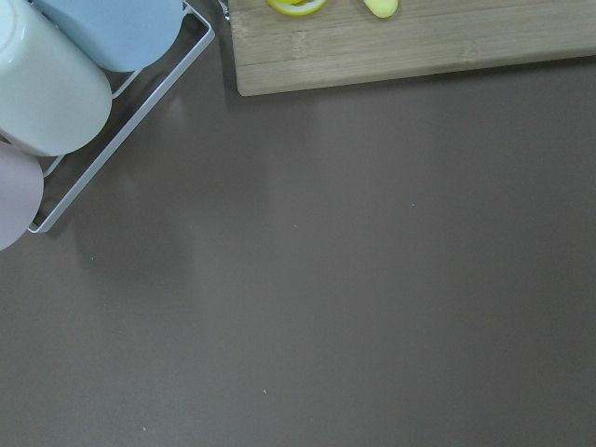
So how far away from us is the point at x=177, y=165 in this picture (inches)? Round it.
around 15 in
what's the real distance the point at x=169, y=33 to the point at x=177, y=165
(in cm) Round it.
around 12 cm
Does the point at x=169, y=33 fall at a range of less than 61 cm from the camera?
yes
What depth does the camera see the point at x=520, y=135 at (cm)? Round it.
around 36 cm
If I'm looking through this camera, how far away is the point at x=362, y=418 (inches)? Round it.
around 15 in
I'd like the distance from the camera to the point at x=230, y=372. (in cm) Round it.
around 37 cm
